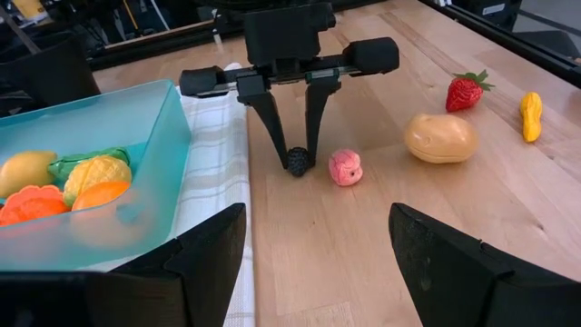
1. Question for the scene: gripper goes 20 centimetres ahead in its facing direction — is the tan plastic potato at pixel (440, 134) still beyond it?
No
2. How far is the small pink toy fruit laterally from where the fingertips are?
Right: 3.4 centimetres
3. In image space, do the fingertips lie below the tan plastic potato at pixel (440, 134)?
Yes
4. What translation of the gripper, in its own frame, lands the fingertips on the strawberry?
Right: 15.9 centimetres, up: 2.9 centimetres and forward: 19.8 centimetres
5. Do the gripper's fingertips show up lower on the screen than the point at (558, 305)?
No
